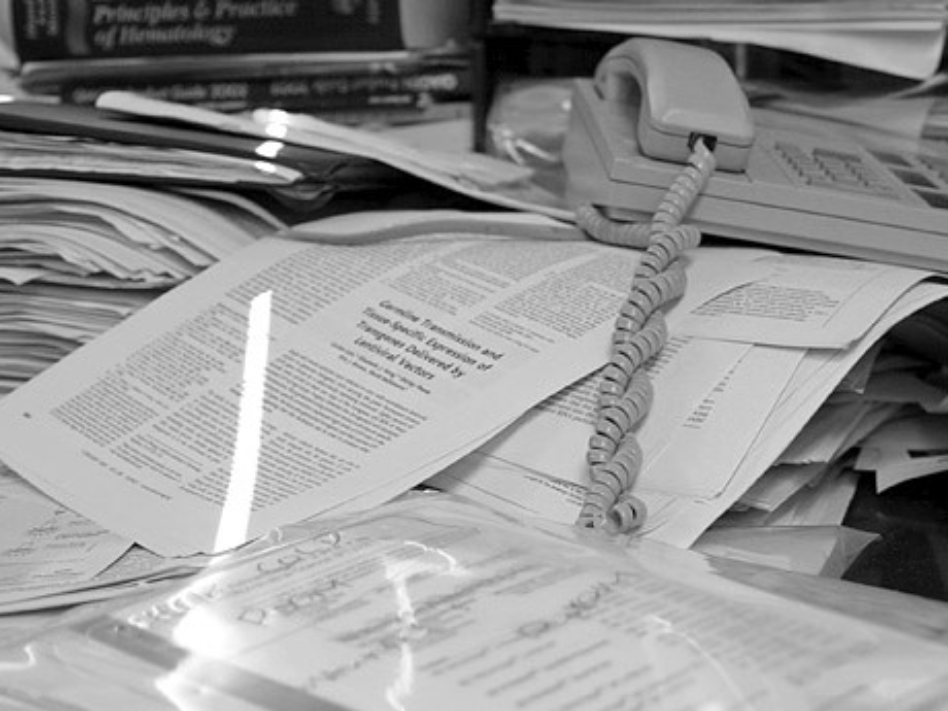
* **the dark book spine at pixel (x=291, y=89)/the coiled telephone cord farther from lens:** dark book spine
